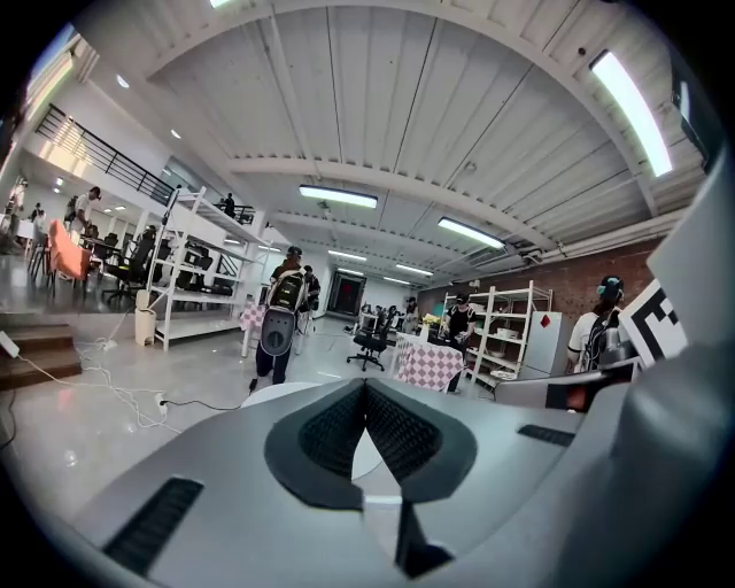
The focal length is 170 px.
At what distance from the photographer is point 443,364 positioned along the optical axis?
1.683m

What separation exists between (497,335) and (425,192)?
2719 millimetres

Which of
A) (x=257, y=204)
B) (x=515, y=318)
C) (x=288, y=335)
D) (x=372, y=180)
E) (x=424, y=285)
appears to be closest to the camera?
(x=288, y=335)

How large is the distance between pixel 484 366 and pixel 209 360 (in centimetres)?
464.1

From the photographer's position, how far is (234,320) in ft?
9.099

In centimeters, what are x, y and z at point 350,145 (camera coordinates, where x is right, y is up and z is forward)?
(-17.4, 187.1, 170.2)

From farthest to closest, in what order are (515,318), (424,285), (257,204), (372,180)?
1. (424,285)
2. (257,204)
3. (515,318)
4. (372,180)

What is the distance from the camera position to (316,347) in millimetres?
3363

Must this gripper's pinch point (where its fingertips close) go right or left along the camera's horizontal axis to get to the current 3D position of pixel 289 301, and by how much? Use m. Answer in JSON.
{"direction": "left", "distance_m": 0.758}

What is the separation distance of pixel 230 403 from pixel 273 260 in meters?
5.336

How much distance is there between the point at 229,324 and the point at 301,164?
2.778m

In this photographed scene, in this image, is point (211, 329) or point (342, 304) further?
point (342, 304)

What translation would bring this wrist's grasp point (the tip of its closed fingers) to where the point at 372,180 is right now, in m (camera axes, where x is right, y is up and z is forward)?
(0.092, 1.596, 1.905)

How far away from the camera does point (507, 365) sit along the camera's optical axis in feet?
7.404

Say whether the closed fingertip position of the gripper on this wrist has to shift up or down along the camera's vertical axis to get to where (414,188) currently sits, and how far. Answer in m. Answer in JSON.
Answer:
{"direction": "up", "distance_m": 1.502}

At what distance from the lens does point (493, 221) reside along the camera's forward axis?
209.3 centimetres

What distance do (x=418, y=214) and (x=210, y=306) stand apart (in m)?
4.876

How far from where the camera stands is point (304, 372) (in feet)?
7.023

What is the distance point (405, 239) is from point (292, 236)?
340.1 centimetres

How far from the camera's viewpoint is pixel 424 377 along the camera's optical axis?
1680mm

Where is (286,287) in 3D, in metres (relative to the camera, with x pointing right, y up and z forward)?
(-0.788, 0.101, 1.640)

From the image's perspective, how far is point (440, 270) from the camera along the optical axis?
15.740ft

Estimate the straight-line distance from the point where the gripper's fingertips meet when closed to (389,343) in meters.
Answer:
3.874

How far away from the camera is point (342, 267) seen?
16.295 ft

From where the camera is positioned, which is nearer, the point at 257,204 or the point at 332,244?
the point at 257,204

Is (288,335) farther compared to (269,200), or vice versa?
(269,200)

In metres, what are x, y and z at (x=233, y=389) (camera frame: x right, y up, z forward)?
(-1.240, -0.873, 1.280)
